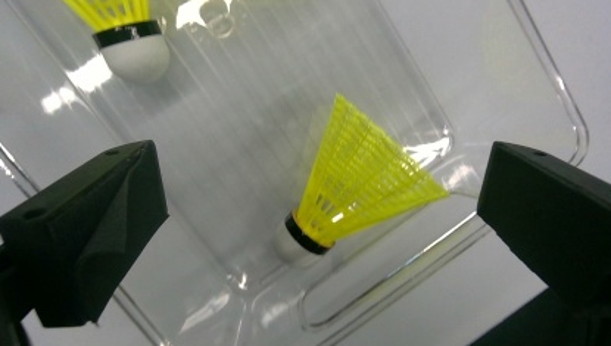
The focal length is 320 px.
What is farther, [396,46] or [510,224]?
[396,46]

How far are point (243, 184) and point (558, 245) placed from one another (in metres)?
0.137

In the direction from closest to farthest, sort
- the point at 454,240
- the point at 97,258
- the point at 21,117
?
the point at 97,258
the point at 21,117
the point at 454,240

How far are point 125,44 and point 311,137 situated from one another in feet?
0.308

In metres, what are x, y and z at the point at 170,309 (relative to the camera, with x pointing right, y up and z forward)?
(-0.074, -0.075, 0.175)

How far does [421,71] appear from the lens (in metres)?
0.177

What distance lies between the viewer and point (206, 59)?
0.163 meters

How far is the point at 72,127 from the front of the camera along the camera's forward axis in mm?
158

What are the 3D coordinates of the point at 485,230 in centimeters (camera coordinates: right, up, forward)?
(11.0, -3.5, 19.3)

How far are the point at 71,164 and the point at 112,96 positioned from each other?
0.131ft

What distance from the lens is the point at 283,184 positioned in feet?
0.573

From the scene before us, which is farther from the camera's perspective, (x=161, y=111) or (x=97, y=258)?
(x=161, y=111)

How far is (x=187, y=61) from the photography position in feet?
0.530

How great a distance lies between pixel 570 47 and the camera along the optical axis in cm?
18.7

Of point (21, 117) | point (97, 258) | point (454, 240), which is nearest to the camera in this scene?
point (97, 258)

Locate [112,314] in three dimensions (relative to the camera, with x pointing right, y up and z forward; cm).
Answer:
(-10.4, -7.6, 17.1)

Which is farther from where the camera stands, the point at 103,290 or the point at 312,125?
the point at 312,125

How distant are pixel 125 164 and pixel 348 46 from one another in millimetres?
134

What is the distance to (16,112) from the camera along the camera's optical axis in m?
0.155

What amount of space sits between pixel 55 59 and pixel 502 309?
0.945ft

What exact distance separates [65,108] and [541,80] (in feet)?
0.856

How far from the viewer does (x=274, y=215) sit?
176mm

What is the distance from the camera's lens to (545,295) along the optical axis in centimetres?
20.3
